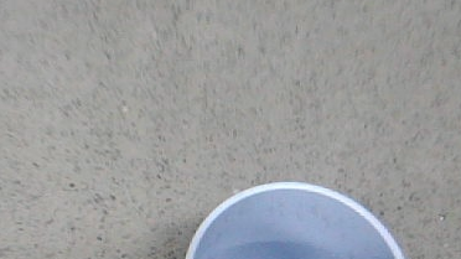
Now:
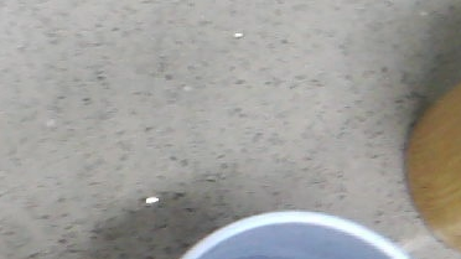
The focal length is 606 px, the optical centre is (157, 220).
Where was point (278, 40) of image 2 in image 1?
out of view
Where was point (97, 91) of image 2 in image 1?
[450, 55]
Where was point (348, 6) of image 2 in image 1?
out of view
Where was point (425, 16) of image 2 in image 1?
out of view
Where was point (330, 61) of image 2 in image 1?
out of view
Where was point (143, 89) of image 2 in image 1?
out of view
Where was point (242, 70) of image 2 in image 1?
out of view
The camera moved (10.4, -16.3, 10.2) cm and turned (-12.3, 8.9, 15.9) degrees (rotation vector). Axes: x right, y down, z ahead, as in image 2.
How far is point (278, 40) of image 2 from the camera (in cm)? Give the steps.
Same point in image 1: out of view, so can't triangulate
Estimated depth: about 27.3 cm
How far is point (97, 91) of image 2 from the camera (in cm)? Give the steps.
Same point in image 1: (450, 55)
Lens distortion: small
With the camera's turn undone = (450, 55) rotated by (12.3, -8.9, -15.9) degrees = (289, -147)
Shift in y = -147 - 91 = -238 px
Pixels from centre = -147 - 220 = -367 px
Depth = (focal length * move down - pixels from centre * move ahead) / shift = (606 * (-16.3) - (-367) * 10.2) / (-238) = (-9877.8 - (-3743.4)) / (-238) = -6134.4 / (-238) = 25.8 cm
